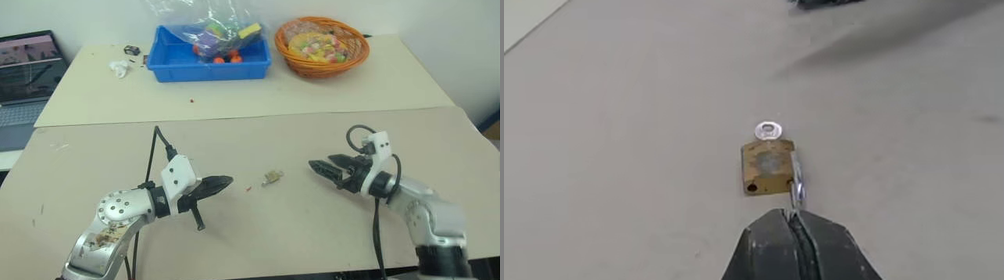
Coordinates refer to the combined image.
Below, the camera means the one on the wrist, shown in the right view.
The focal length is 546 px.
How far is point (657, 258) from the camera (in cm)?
19.7
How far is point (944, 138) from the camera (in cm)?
22.3
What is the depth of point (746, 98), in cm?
25.8
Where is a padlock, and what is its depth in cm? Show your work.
Pixel: (768, 165)
Edges: (742, 167), (796, 161)
Apparent span = sqrt((796 - 742)**2 + (167 - 161)**2) = 54 px
Actual span ~ 2.2 cm
Distance = focal length * actual span / apparent span = 546 * 2.2 / 54 = 22.2 cm
